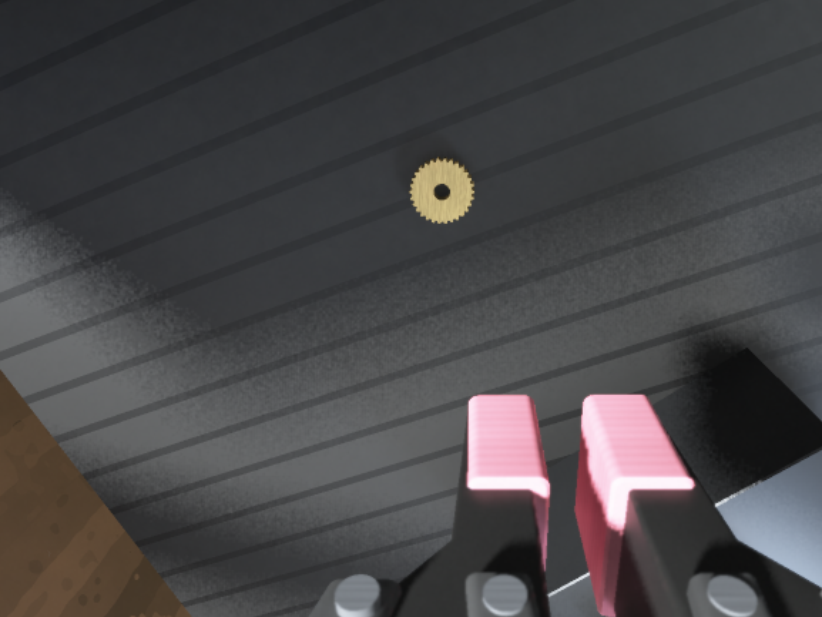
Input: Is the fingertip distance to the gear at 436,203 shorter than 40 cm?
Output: Yes
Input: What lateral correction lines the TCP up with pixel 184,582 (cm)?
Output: Left by 20.5 cm
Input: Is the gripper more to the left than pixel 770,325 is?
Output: Yes
